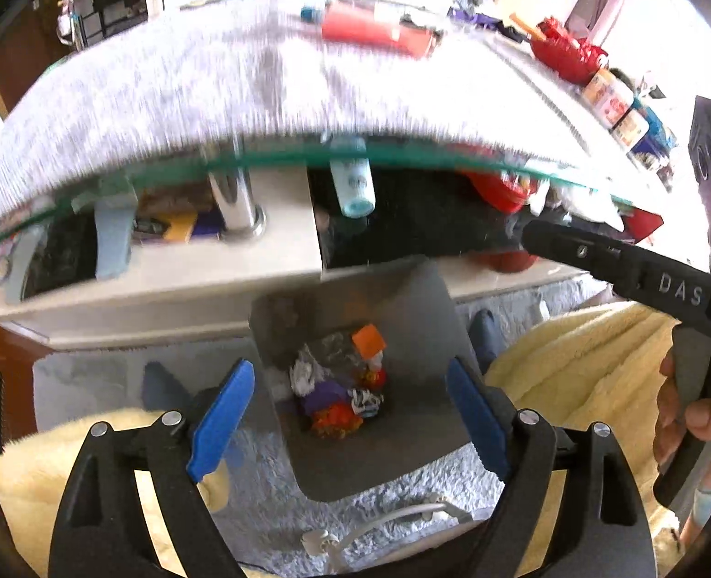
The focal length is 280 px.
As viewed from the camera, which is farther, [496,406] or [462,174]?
[462,174]

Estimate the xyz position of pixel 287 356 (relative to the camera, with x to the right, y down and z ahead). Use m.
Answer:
(-0.100, 0.099, 0.400)

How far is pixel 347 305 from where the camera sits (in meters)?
0.35

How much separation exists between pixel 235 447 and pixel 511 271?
567 mm

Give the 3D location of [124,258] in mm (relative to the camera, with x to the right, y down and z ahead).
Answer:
(-240, -31, 220)

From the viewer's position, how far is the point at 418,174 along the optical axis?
36.1cm

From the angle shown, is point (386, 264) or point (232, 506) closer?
point (386, 264)

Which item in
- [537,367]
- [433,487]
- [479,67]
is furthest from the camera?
[433,487]

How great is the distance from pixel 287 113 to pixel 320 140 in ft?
0.08

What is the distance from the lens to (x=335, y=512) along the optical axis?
0.37 m

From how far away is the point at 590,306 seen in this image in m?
0.57

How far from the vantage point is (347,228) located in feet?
1.01

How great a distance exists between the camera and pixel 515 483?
4.7cm

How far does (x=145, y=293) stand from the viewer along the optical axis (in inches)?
9.02

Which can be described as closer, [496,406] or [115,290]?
[496,406]

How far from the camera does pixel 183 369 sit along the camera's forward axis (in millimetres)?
405

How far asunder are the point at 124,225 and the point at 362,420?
405 millimetres

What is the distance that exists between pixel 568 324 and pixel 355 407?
338mm

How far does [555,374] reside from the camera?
0.929 ft

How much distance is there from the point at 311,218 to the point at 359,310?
0.464 feet

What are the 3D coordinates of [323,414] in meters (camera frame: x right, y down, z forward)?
(-0.046, 0.183, 0.384)

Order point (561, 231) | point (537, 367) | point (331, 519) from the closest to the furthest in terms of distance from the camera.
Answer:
point (561, 231), point (537, 367), point (331, 519)

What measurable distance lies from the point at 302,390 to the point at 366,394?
0.10 m
